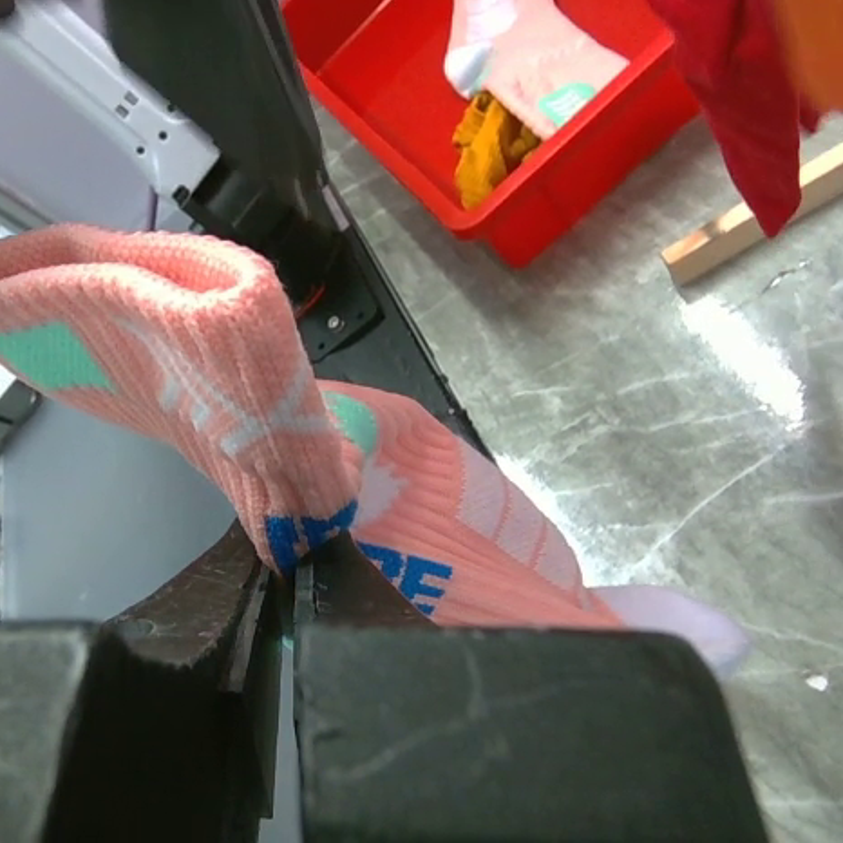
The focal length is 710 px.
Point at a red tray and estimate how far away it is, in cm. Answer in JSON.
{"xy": [369, 33], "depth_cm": 72.7}
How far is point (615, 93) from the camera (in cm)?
40.1
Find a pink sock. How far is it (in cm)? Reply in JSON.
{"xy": [514, 47], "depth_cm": 54.2}
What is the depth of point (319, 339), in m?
0.576
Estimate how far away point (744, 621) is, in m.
0.328
